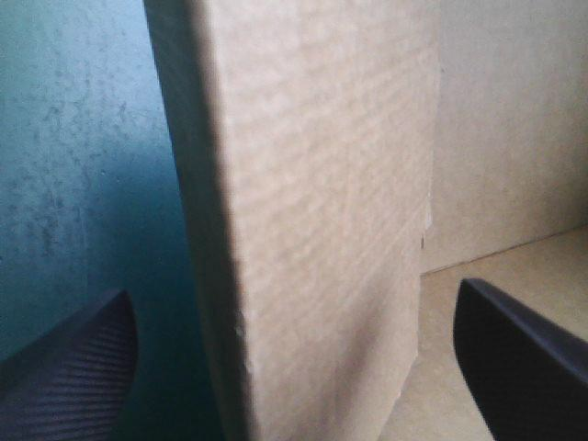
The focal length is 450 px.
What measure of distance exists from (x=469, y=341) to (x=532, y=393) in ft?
0.082

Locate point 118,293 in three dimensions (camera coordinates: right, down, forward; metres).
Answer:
(-0.042, 0.023, 0.111)

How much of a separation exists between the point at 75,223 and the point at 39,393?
0.732 feet

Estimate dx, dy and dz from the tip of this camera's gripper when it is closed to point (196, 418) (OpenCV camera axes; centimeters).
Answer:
(-6.3, 11.2, 17.8)

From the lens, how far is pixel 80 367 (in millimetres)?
92

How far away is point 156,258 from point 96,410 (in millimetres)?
208

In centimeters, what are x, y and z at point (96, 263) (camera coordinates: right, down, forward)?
(-12.0, 4.1, 28.4)

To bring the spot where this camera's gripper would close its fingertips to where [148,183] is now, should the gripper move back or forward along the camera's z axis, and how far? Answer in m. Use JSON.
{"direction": "forward", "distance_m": 0.184}

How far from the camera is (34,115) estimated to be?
0.278m

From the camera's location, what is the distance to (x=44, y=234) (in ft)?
0.896

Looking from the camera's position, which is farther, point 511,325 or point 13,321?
point 13,321

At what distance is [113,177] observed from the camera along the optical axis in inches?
11.59

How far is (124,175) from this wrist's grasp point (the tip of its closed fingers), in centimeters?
21.4

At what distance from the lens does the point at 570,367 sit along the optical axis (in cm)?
7.6

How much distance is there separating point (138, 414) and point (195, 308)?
0.071 m

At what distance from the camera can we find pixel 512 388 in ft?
0.307

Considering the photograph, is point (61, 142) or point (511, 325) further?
point (61, 142)

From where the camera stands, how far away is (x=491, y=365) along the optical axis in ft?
0.332

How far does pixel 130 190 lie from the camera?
298mm

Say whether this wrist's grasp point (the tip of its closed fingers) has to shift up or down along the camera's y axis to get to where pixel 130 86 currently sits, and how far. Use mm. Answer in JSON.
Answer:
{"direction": "up", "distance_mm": 106}

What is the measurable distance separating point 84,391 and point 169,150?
23.5 centimetres

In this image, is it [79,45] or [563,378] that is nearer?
[563,378]

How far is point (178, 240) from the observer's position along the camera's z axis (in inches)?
12.12

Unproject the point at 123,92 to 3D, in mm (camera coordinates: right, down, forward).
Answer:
(-111, -70, 304)

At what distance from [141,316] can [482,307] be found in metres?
0.239
